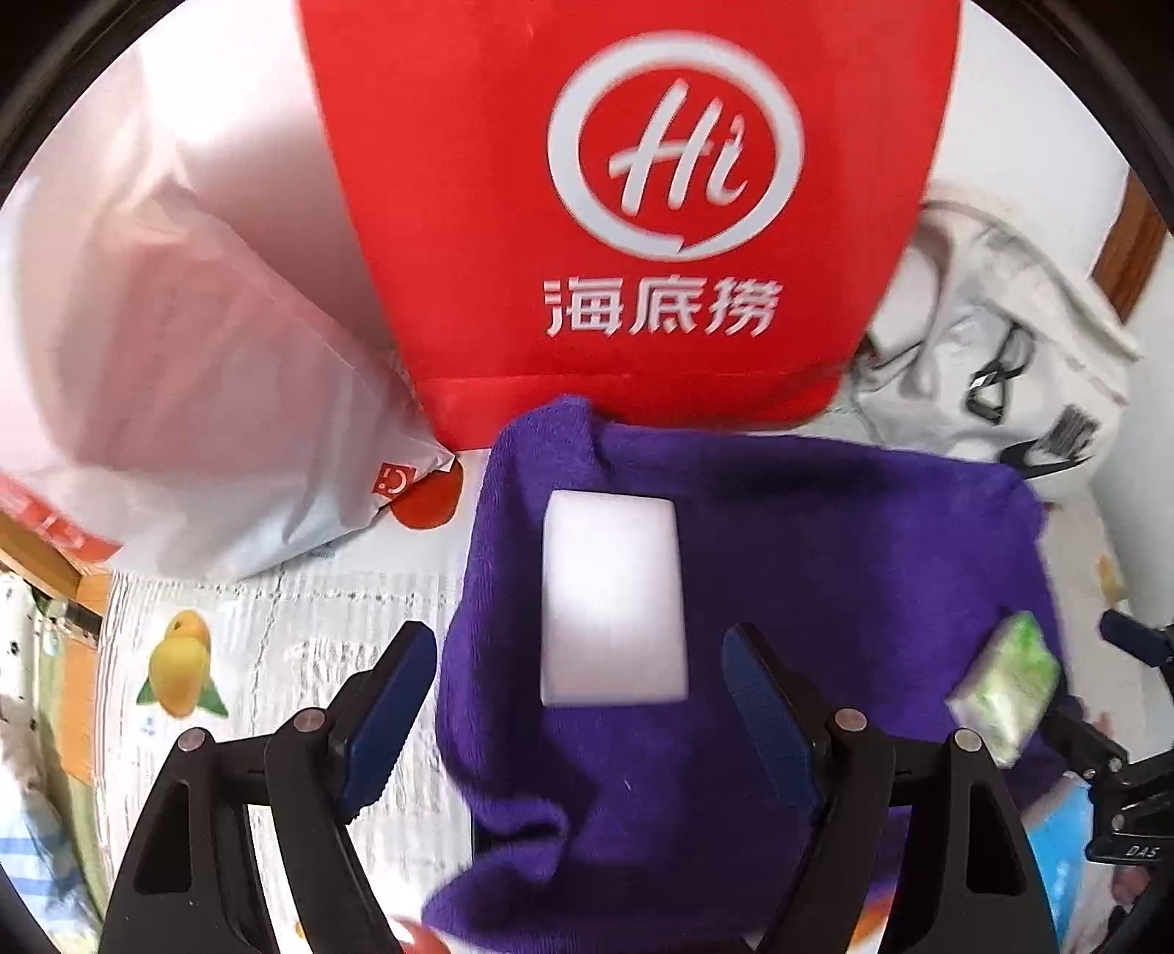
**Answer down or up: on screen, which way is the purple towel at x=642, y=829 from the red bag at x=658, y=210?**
down

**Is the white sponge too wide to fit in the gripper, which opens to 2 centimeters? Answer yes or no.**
Yes.

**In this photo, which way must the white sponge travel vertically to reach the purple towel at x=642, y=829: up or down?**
down

